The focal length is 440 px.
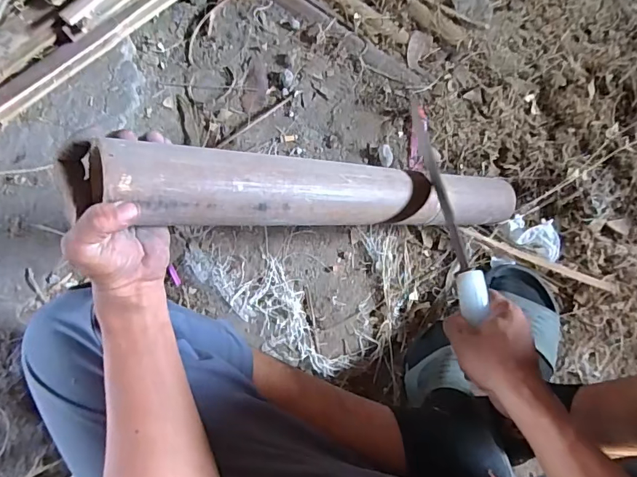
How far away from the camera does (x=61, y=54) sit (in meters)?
0.74

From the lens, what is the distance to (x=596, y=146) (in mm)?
761

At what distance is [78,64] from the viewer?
2.467 ft

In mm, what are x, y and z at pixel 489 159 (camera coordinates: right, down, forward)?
(300, -138, 773)

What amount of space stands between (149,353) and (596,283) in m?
0.67

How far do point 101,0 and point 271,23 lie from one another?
0.955ft

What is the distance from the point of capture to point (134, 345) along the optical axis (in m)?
0.38

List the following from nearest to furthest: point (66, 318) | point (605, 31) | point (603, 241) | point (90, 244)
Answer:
point (90, 244) → point (66, 318) → point (603, 241) → point (605, 31)

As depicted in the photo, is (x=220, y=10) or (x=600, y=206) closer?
(x=600, y=206)

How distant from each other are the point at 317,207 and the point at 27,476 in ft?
1.80

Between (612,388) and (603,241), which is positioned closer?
(612,388)

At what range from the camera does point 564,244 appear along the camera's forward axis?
0.72 meters

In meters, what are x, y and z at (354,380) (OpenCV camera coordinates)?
(0.055, 0.217, 0.677)

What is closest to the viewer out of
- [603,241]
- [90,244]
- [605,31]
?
[90,244]

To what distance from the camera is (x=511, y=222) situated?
0.71 m

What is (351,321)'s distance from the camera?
0.69 m

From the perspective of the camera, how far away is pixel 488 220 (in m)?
0.68

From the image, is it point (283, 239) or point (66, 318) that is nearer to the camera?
point (66, 318)

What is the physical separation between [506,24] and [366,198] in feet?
1.84

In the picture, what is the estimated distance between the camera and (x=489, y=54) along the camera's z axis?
2.692ft

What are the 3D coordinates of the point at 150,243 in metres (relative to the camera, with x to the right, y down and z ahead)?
(-0.154, 0.004, 0.407)

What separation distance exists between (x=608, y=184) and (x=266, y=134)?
23.02 inches

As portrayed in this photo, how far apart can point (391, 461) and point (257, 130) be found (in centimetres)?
56.2
